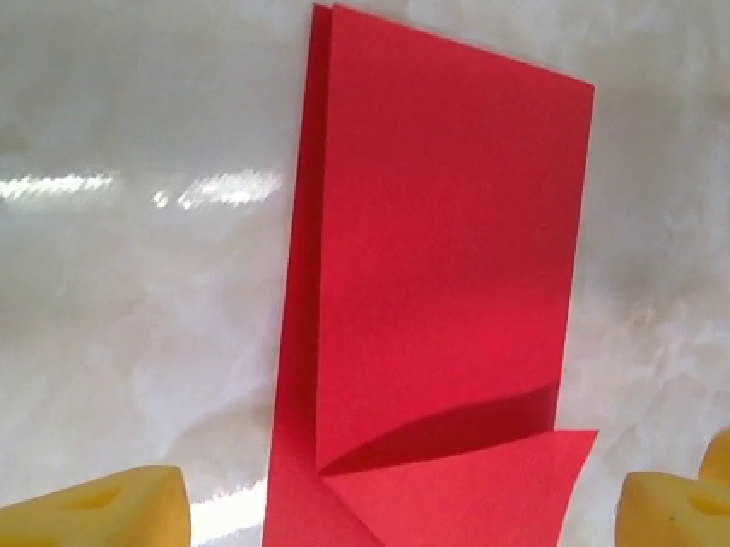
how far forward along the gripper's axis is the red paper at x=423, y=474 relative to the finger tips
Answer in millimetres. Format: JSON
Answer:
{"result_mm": 67}
